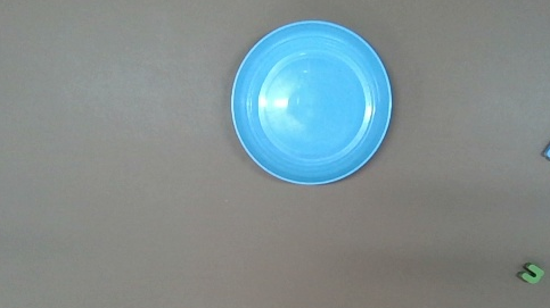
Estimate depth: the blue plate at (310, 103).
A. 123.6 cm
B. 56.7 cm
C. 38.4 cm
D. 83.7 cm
B
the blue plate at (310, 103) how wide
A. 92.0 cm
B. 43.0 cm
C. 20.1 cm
C
